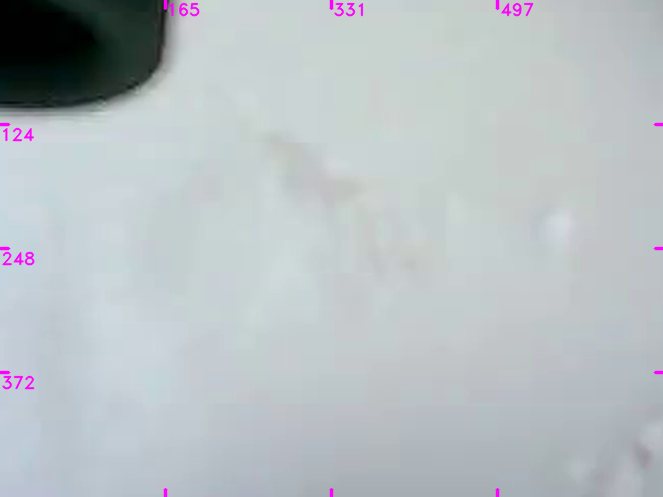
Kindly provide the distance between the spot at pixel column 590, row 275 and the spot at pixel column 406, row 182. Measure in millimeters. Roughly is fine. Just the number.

52

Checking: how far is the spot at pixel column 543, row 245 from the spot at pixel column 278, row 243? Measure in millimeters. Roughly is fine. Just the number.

65

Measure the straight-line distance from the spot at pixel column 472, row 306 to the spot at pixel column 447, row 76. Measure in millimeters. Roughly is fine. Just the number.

58

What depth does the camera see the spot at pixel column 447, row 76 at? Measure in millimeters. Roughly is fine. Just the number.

211

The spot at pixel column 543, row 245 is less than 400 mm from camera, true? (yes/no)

Yes.

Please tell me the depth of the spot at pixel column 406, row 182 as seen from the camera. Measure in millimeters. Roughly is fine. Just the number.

218

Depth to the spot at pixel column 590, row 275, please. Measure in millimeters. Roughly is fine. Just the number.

226

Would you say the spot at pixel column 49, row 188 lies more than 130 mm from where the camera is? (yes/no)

Yes.

